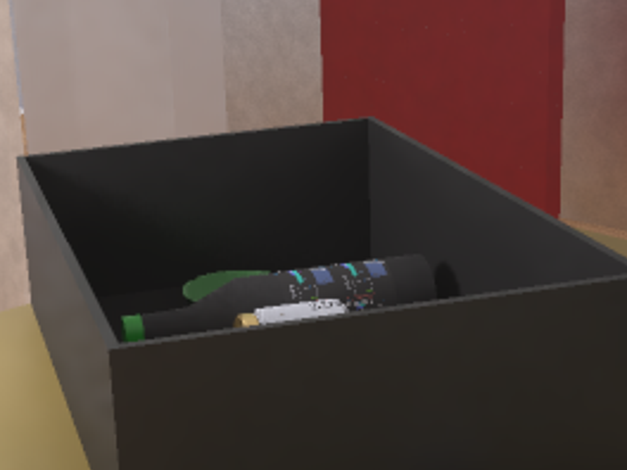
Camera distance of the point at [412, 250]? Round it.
roughly 5ft
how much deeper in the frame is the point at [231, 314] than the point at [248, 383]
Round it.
roughly 1ft
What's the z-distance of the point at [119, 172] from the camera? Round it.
roughly 5ft
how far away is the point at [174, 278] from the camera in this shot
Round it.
roughly 5ft
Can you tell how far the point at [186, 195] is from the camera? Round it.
roughly 5ft
